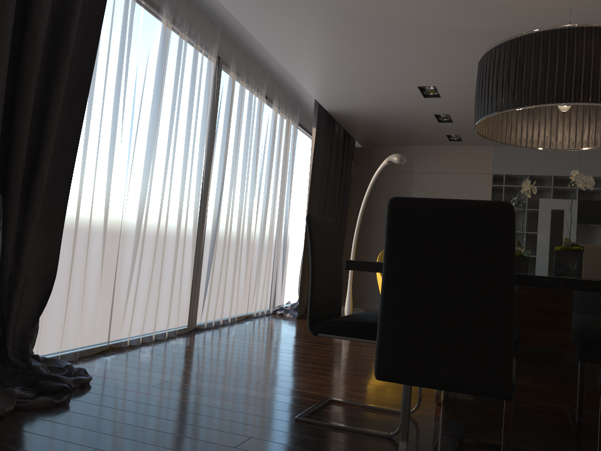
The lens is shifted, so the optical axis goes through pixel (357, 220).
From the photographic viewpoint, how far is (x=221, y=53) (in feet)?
15.4

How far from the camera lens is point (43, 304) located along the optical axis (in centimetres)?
265

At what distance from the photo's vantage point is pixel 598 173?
22.6 feet

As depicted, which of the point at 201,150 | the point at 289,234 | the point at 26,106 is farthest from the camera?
the point at 289,234

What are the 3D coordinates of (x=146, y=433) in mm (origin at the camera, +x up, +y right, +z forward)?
(-858, -852, 2083)

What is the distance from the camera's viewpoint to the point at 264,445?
2.05 meters

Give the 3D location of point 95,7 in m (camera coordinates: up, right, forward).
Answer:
(1.19, -1.47, 2.90)

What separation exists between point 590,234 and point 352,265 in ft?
20.1

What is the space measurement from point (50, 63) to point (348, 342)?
10.3 ft

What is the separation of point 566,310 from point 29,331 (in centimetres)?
258

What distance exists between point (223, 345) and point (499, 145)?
4.92 metres

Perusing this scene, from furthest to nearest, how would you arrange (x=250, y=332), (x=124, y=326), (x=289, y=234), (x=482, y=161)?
(x=482, y=161) → (x=289, y=234) → (x=250, y=332) → (x=124, y=326)

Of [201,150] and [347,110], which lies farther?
[347,110]

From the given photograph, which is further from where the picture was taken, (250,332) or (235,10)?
(250,332)

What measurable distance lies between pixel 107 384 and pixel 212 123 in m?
2.53

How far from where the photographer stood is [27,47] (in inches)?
97.8

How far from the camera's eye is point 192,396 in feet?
8.63

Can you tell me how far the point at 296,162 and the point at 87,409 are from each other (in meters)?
4.99

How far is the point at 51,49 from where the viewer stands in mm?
2678

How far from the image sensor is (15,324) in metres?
2.57

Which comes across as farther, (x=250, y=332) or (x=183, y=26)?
(x=250, y=332)

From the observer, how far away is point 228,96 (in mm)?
4806

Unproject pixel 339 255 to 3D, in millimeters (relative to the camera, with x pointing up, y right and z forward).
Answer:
(-188, -95, 2744)
